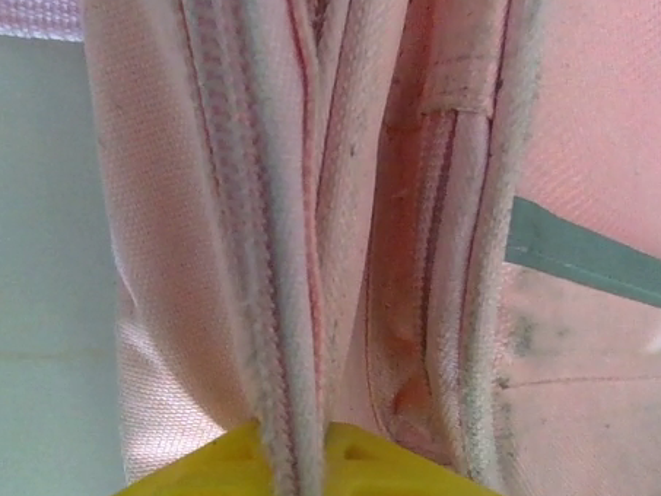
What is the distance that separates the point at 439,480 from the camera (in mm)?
72

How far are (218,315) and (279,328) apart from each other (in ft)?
0.079

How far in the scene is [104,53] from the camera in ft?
0.273

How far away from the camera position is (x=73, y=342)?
0.113m

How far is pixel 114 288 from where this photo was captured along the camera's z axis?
118 millimetres

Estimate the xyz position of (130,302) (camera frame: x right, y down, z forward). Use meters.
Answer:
(-0.039, 0.011, 0.110)

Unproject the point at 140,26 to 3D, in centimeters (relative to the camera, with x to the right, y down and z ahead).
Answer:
(-2.6, -3.1, 7.7)

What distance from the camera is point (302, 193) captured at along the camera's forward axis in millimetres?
70

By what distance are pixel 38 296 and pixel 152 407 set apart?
1.22 inches

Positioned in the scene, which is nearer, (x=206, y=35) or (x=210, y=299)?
(x=206, y=35)

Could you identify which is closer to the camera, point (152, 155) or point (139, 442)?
point (152, 155)

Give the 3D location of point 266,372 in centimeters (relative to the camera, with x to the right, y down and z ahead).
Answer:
(-0.8, 1.5, 7.1)

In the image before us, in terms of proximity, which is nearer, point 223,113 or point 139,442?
point 223,113

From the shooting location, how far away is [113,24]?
8.0 cm

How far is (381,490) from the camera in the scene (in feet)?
0.236

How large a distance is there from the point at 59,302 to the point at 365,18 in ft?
0.257

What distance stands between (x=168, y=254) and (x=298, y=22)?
4.2 cm

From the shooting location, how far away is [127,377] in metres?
0.113

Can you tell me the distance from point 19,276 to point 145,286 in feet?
0.090

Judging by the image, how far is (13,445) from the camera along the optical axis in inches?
4.21
